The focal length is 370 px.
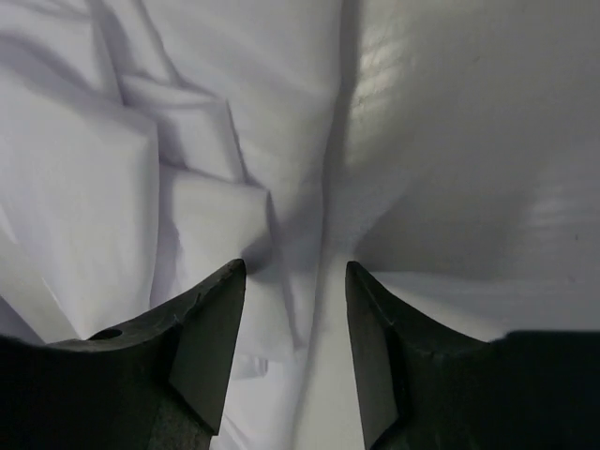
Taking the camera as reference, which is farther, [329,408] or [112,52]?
[329,408]

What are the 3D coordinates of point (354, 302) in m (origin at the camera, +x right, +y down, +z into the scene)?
(0.015, 0.026, 0.120)

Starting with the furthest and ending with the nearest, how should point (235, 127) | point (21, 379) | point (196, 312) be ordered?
point (235, 127), point (196, 312), point (21, 379)

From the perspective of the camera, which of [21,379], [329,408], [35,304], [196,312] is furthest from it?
[35,304]

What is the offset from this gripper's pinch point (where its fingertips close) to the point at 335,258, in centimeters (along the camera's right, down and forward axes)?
(1.7, -0.4, 0.2)

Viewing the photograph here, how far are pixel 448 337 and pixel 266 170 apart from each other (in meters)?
0.086

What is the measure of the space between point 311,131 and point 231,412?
0.752 feet

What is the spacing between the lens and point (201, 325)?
91mm

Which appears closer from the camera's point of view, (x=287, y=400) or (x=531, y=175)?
(x=531, y=175)

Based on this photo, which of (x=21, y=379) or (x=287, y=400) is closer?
(x=21, y=379)

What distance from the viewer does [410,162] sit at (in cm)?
11.4

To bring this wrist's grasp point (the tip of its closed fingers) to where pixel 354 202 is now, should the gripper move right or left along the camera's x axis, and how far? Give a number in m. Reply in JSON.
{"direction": "right", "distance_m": 0.022}

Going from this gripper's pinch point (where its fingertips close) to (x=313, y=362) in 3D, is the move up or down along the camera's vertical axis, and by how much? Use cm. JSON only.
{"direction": "down", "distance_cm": 5.8}

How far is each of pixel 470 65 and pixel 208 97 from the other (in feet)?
0.281

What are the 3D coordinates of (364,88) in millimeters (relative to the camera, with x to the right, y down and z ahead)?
(16, -39, 108)

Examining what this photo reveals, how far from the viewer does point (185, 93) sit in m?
0.132

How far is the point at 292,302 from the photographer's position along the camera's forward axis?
17.2 cm

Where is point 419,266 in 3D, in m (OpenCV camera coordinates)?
(0.040, 0.016, 0.133)

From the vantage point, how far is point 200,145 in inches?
5.37

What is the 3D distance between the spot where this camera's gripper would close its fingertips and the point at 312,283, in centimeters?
1.3

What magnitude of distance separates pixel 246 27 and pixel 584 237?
0.115 metres

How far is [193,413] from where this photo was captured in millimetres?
85

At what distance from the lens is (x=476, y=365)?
0.133 feet

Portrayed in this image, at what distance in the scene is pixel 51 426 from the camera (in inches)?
1.73

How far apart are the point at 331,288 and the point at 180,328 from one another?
0.298ft

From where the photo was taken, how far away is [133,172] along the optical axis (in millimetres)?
134

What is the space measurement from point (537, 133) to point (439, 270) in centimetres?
5.5
